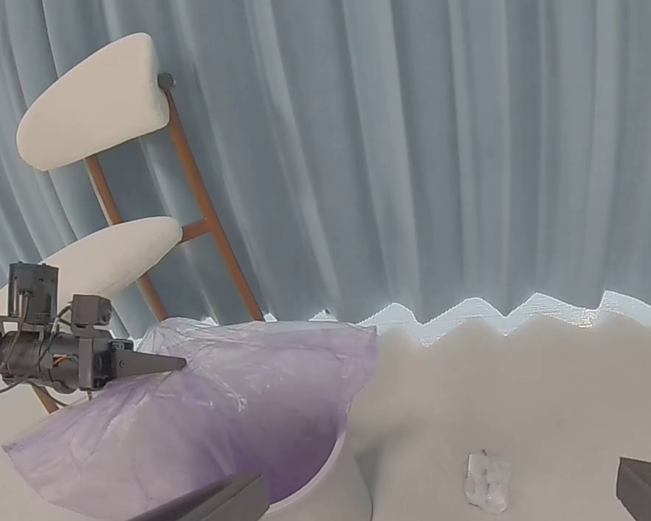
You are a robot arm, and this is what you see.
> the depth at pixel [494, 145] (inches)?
27.5
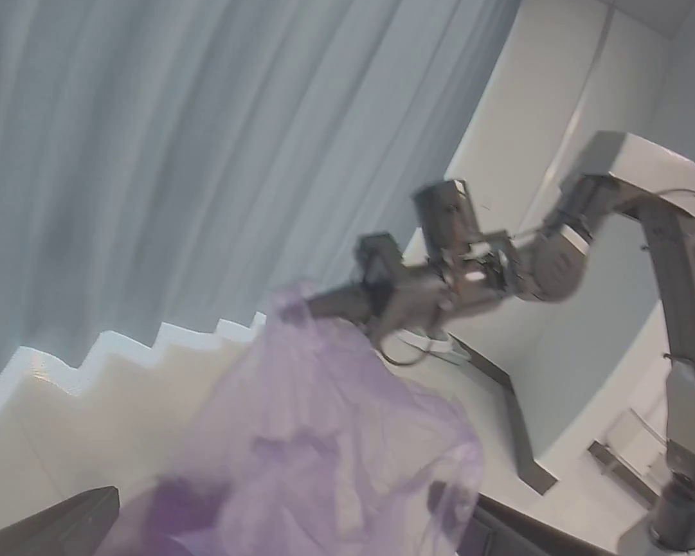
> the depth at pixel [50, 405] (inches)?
17.0
